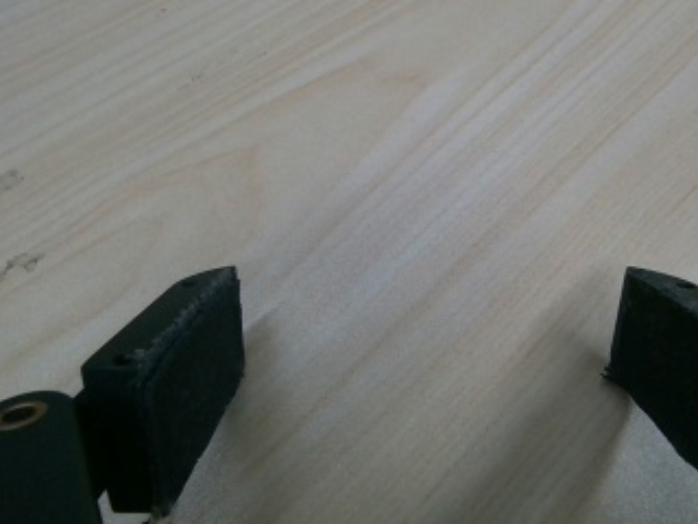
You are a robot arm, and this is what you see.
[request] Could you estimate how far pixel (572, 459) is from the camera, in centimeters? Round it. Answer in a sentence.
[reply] From the viewpoint of this photo, pixel (572, 459) is 9 centimeters away.
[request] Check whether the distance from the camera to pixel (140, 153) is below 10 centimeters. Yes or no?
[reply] no
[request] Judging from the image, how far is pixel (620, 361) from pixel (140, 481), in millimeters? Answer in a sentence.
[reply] The Euclidean distance from pixel (620, 361) to pixel (140, 481) measures 88 millimeters.
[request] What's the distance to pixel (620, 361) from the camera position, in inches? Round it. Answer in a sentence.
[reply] Along the camera's viewing axis, pixel (620, 361) is 4 inches out.
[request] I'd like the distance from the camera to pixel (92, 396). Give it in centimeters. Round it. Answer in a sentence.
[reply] From where the picture was taken, pixel (92, 396) is about 6 centimeters away.
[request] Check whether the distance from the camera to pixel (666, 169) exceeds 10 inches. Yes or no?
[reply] no
